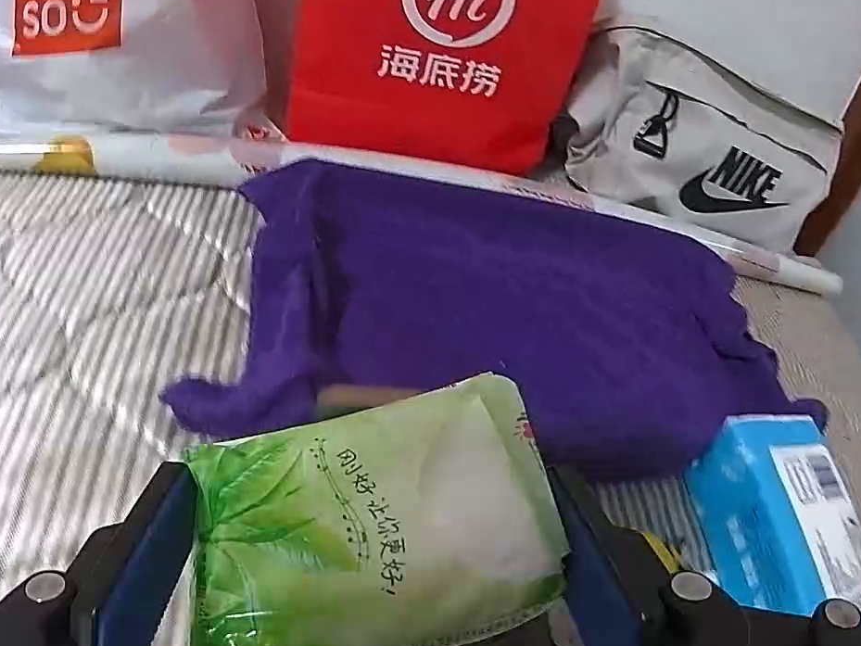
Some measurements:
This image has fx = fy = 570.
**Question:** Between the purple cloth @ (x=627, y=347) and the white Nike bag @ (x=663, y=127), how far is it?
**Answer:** About 21.8 cm

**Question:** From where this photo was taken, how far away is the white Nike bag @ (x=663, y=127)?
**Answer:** About 43.1 cm

